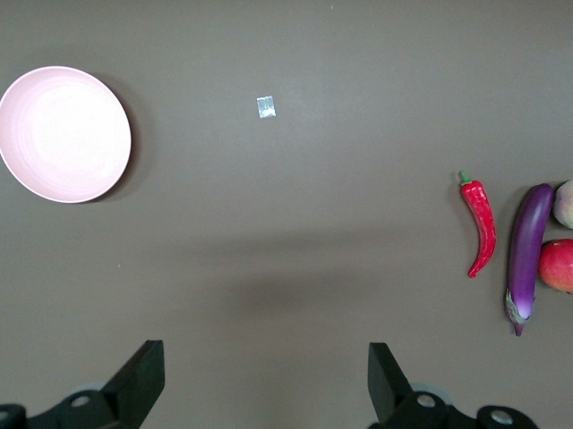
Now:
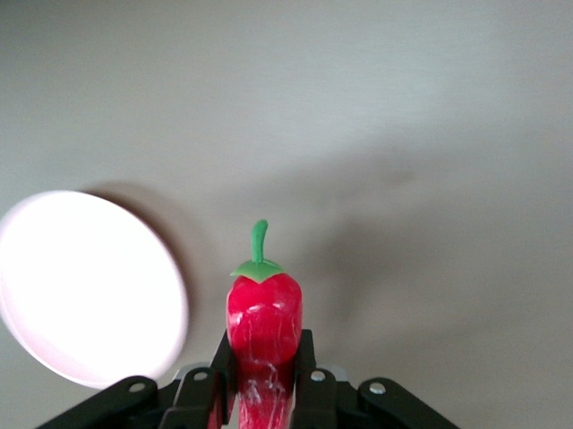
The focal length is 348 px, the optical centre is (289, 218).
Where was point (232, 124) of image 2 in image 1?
[180, 57]
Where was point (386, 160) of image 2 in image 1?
[257, 99]
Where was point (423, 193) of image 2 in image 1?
[272, 121]
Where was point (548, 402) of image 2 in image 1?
[315, 250]
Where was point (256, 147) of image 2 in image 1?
[191, 74]
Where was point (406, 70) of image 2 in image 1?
[275, 56]
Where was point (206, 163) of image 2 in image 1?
[160, 75]
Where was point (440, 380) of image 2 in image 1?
[263, 230]
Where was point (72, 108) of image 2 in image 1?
[82, 19]
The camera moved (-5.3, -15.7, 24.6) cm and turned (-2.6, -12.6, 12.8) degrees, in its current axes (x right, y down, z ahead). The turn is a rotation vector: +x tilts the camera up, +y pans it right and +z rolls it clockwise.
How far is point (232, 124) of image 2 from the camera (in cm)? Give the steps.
In image 1: (180, 57)
Lens distortion: small
Corrected for the turn = (180, 57) rotated by (2.6, 12.6, -12.8) degrees = (225, 66)
Disparity in y = 66 - 124 = -58 px
Pixels from centre = 66 - 218 = -152 px
Depth = (focal length * move down - pixels from centre * move ahead) / disparity = (348 * (-15.7) - (-152) * 24.6) / (-58) = (-5463.6 - (-3739.2)) / (-58) = -1724.4 / (-58) = 29.7 cm
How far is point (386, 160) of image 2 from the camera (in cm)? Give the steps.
In image 1: (257, 99)
Lens distortion: small
Corrected for the turn = (257, 99) rotated by (2.6, 12.6, -12.8) degrees = (306, 83)
Disparity in x = 306 - 386 = -80 px
Pixels from centre = 306 - 289 = 17 px
Depth = (focal length * move right - pixels from centre * move ahead) / disparity = (348 * (-5.3) - 17 * 24.6) / (-80) = (-1844.4 - 418.2) / (-80) = -2262.6 / (-80) = 28.3 cm
